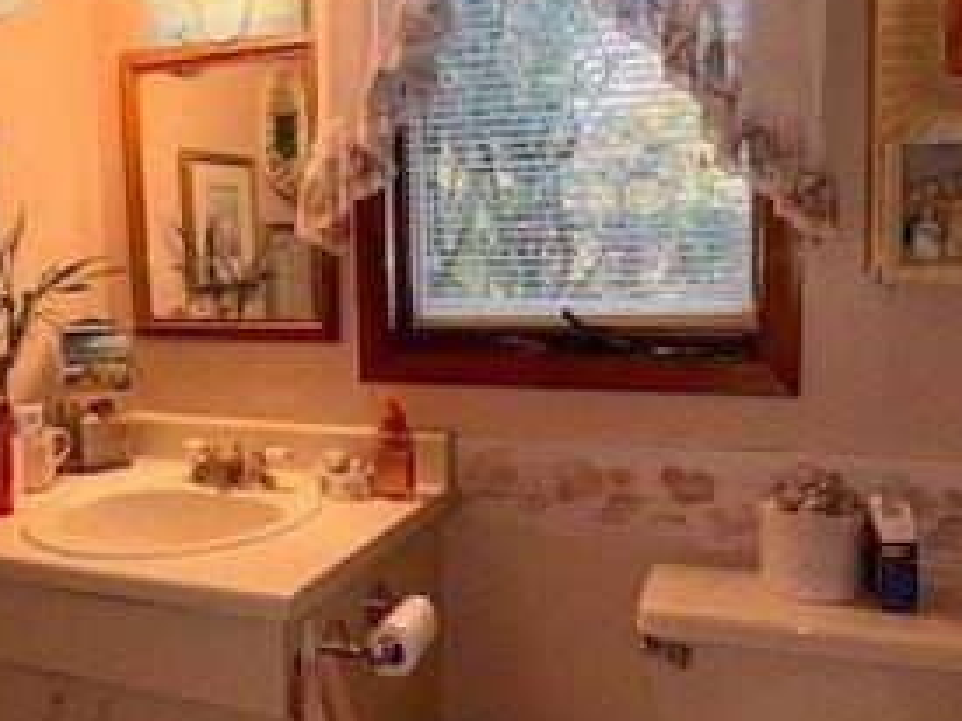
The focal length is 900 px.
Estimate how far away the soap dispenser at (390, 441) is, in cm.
174.3
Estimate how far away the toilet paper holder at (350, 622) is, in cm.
141.2
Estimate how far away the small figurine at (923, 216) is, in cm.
139.0
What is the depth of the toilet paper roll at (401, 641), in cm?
134.8
